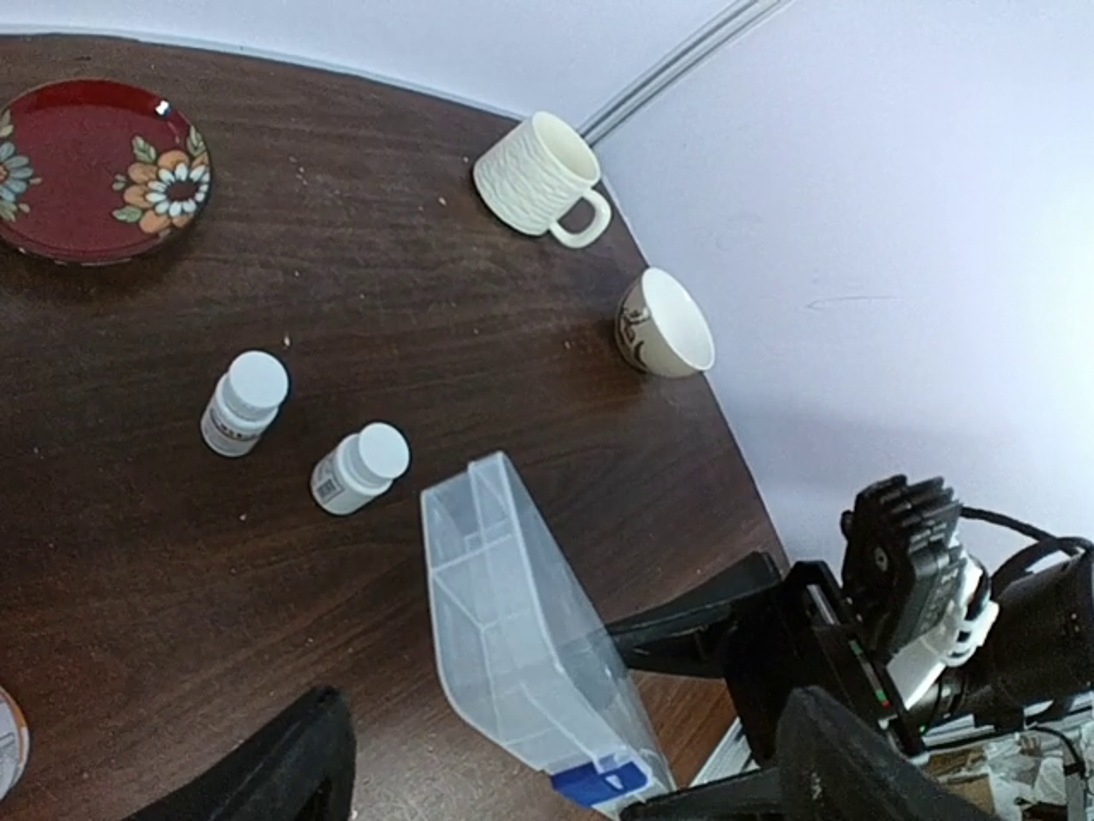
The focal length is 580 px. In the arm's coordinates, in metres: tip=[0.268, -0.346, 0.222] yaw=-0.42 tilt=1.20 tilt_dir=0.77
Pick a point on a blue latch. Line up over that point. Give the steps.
Blue latch: pixel (583, 785)
Going straight down, the gripper lands at: (538, 729)
Gap right in the image ≈ 0.031 m
Gap up in the image ≈ -0.011 m
Image right, in the arm's axes = (cos(yaw), sin(yaw)) = (cos(-0.42), sin(-0.42)) = (0.913, -0.408)
Image up, in the arm's axes = (-sin(yaw), cos(yaw)) = (0.408, 0.913)
Move = gap right × image right + gap up × image up = 0.031 × (0.913, -0.408) + (-0.011) × (0.408, 0.913) = (0.024, -0.023) m
Goal = tip + move = (0.268, -0.346) + (0.024, -0.023) = (0.292, -0.369) m
Length of the move = √(0.024² + (-0.023)²) = 0.033 m
Lined up before moving (within 0.02 m)? 0.033 ≥ 0.02, so no
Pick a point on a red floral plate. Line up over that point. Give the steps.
Red floral plate: pixel (105, 166)
Going straight down, the gripper lands at: (538, 729)
Gap right in the image ≈ -0.202 m
Gap up in the image ≈ 0.260 m
Image right, in the arm's axes = (cos(yaw), sin(yaw)) = (cos(-0.42), sin(-0.42)) = (0.913, -0.408)
Image up, in the arm's axes = (-sin(yaw), cos(yaw)) = (0.408, 0.913)
Move = gap right × image right + gap up × image up = -0.202 × (0.913, -0.408) + 0.260 × (0.408, 0.913) = (-0.078, 0.320) m
Goal = tip + move = (0.268, -0.346) + (-0.078, 0.320) = (0.190, -0.026) m
Length of the move = √((-0.078)² + 0.320²) = 0.329 m
Lined up before moving (within 0.02 m)? 0.329 ≥ 0.02, so no
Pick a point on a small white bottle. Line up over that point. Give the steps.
Small white bottle: pixel (252, 389)
Going straight down, the gripper lands at: (538, 729)
Gap right in the image ≈ -0.054 m
Gap up in the image ≈ 0.137 m
Image right, in the arm's axes = (cos(yaw), sin(yaw)) = (cos(-0.42), sin(-0.42)) = (0.913, -0.408)
Image up, in the arm's axes = (-sin(yaw), cos(yaw)) = (0.408, 0.913)
Move = gap right × image right + gap up × image up = -0.054 × (0.913, -0.408) + 0.137 × (0.408, 0.913) = (0.007, 0.147) m
Goal = tip + move = (0.268, -0.346) + (0.007, 0.147) = (0.275, -0.199) m
Length of the move = √(0.007² + 0.147²) = 0.147 m
Lined up before moving (within 0.02 m)? 0.147 ≥ 0.02, so no
